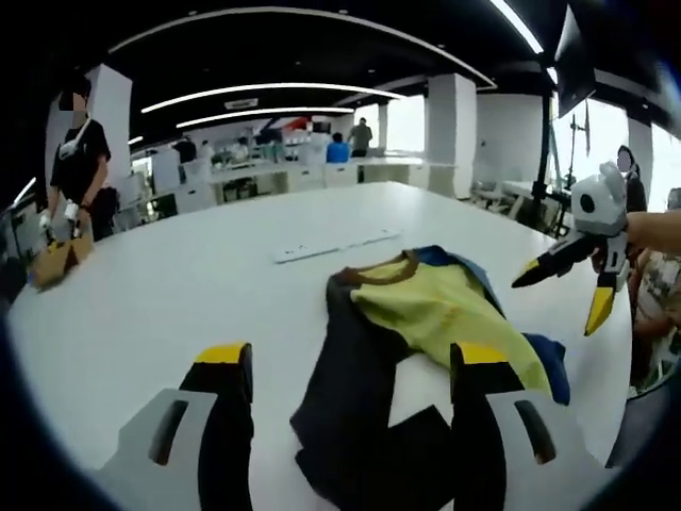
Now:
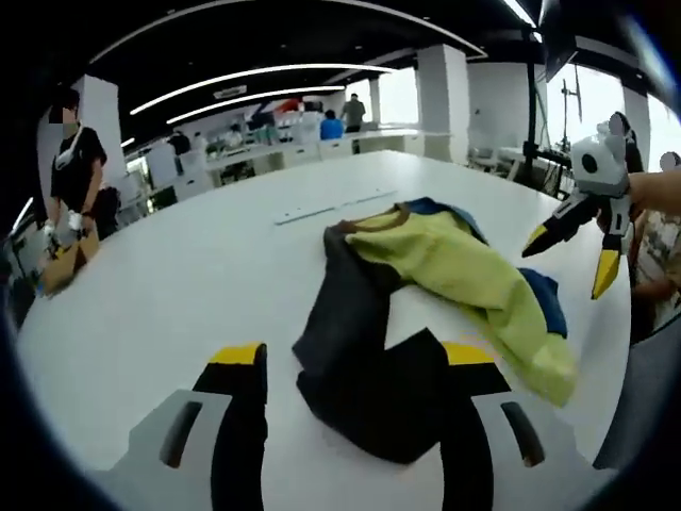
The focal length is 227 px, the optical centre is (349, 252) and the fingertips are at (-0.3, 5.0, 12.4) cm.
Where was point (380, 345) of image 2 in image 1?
[384, 423]
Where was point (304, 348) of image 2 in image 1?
[303, 421]
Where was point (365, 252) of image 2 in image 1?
[371, 313]
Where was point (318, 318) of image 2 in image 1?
[318, 387]
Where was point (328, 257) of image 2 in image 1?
[330, 313]
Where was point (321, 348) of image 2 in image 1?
[322, 422]
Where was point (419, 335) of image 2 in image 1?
[426, 413]
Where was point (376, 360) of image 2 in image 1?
[380, 443]
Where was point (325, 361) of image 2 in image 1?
[326, 441]
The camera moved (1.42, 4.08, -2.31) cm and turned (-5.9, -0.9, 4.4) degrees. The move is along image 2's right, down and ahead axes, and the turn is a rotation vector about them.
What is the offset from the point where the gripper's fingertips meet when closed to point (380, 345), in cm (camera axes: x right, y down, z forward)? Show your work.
Same point in image 1: (384, 423)
Lens distortion: too large to triangulate
Estimated depth: about 17.6 cm
Right of the camera: about 2.5 cm
Down from the camera: about 7.7 cm
Offset = (right, down, depth) - fingertips = (2.5, 7.7, 17.6) - (-0.3, 5.0, 12.4) = (2.8, 2.7, 5.2) cm
Between the fingers? no
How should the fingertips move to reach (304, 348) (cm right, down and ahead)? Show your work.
Same point in image 1: (303, 421)
Lens distortion: too large to triangulate
Estimated depth: about 17.5 cm
Right of the camera: about -3.8 cm
Down from the camera: about 8.0 cm
Offset = (right, down, depth) - fingertips = (-3.8, 8.0, 17.5) - (-0.3, 5.0, 12.4) = (-3.5, 3.0, 5.1) cm
Between the fingers? no
